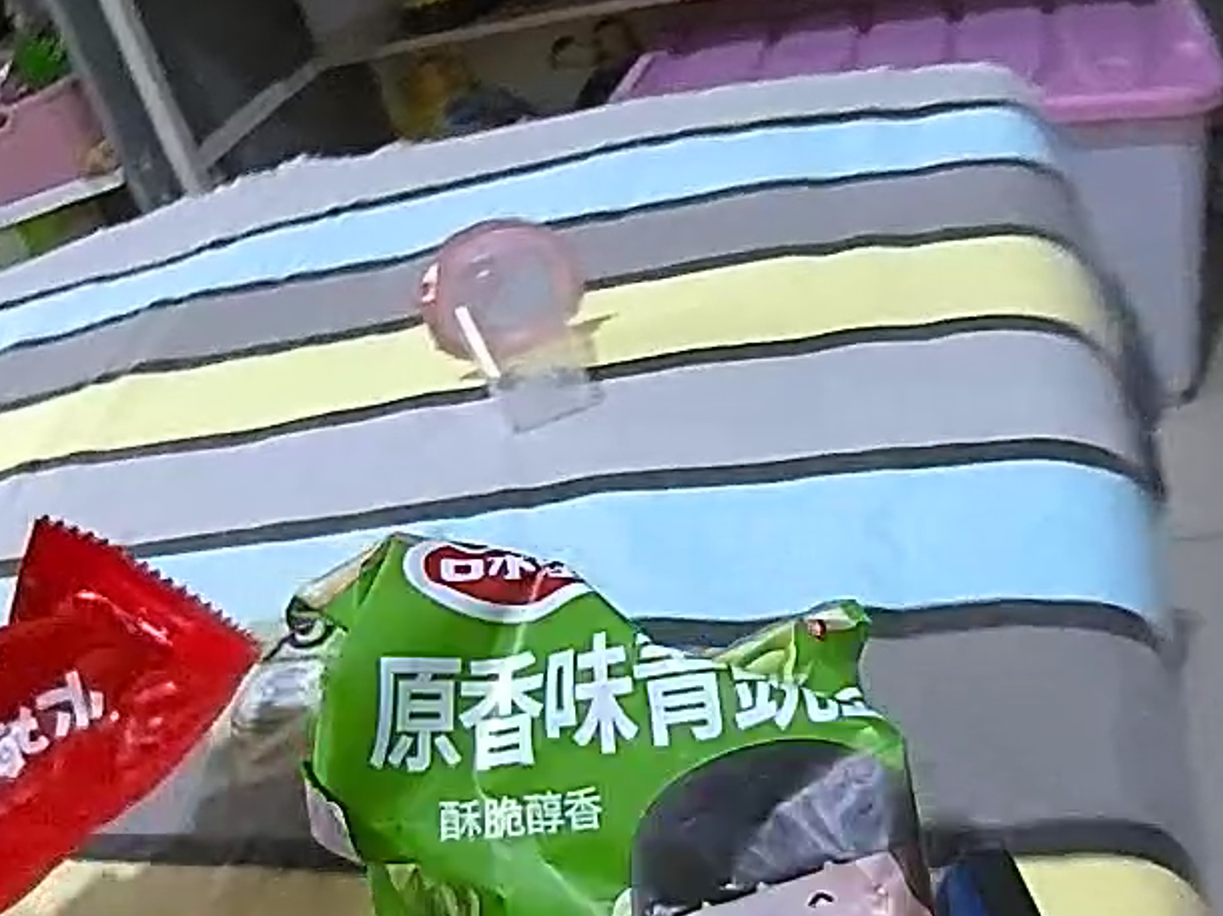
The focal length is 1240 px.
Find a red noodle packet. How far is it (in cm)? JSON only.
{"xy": [61, 718], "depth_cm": 17.8}
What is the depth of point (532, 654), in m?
0.117
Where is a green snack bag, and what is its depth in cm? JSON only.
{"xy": [650, 890], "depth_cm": 10.6}
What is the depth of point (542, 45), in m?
1.237
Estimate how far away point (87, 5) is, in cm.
92.3
